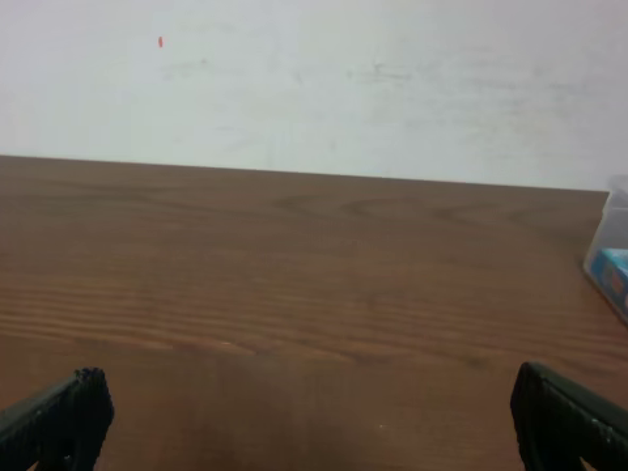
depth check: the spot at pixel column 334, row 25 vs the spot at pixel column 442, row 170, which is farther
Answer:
the spot at pixel column 442, row 170
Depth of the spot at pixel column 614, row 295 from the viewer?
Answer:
40.2 cm
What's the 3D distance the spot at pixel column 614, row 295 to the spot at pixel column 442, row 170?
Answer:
27.8 cm
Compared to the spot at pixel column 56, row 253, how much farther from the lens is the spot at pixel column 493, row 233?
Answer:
8.8 cm
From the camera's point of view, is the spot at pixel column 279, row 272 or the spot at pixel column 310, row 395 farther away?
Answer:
the spot at pixel column 279, row 272
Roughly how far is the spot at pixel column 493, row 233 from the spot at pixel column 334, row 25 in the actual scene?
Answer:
31.6 cm
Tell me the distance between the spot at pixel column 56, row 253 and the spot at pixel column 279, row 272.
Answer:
22.6 cm
